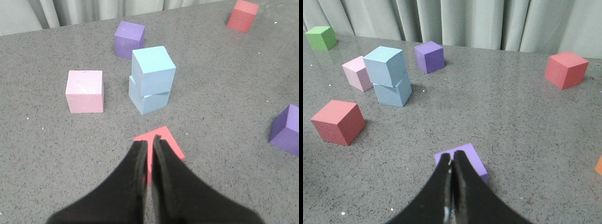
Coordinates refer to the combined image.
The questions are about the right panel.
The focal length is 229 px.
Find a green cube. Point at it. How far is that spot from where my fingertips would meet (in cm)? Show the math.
Where the fingertips would meet: pixel (457, 169), depth ≈ 11.7 cm
Green cube: pixel (321, 38), depth ≈ 76.7 cm
Ahead = object depth - fingertip depth = 76.7 - 11.7 = 65.0 cm
Right of the fingertips ≈ -43.1 cm
Down from the fingertips ≈ -25.9 cm
Straight-line distance = √(ahead² + right² + down²) = √(65.0² + (-43.1)² + (-25.9)²) = 82.2 cm
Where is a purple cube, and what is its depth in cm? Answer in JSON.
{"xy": [473, 157], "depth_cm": 34.0}
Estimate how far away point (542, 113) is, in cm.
49.1
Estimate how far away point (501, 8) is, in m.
0.658
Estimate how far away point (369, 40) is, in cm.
83.5
